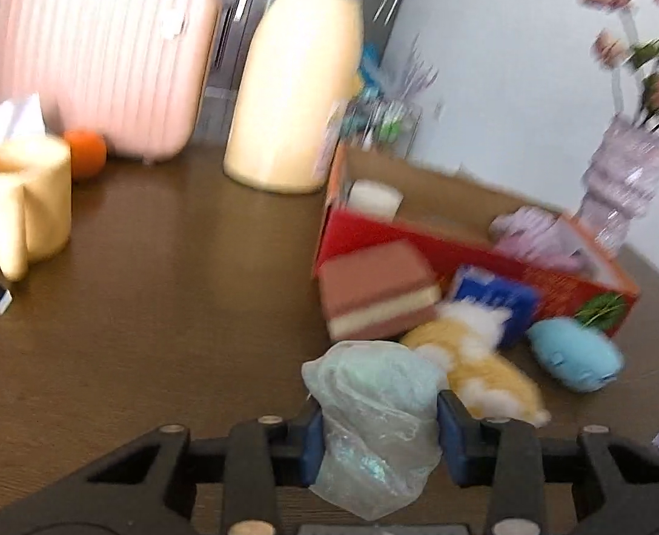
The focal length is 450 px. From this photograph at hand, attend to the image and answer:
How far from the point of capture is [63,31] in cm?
40.9

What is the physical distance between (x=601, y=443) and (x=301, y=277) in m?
0.332

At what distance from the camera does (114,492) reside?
2.52 inches

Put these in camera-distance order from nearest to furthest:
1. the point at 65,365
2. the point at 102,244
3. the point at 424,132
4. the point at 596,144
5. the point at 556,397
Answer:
the point at 65,365 < the point at 556,397 < the point at 102,244 < the point at 596,144 < the point at 424,132

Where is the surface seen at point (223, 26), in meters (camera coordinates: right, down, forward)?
(-1.157, -2.474, 4.118)

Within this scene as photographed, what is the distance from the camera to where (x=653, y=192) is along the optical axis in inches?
24.58

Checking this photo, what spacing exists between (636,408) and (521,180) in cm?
110.3

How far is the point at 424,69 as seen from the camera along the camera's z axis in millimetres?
2174

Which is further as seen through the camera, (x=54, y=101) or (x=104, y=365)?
(x=54, y=101)

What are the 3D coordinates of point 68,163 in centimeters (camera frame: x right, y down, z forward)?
(-21.7, -8.6, 32.3)

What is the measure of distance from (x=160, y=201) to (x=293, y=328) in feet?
0.749

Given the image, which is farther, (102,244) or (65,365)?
(102,244)

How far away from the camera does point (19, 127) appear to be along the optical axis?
378 millimetres

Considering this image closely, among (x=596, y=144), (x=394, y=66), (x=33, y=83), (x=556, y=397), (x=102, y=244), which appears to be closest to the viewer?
(x=556, y=397)

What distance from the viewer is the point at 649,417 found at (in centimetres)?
32.5

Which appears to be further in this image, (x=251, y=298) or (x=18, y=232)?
(x=251, y=298)

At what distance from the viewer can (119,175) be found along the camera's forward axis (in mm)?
489

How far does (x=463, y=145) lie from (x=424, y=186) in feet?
4.083

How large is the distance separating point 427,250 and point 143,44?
1.299 feet

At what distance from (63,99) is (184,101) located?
158 millimetres

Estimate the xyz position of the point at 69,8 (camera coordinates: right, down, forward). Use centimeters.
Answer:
(-31.0, -29.8, 39.7)

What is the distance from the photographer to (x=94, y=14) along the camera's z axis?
41.0 cm

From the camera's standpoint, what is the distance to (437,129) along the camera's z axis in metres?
1.937
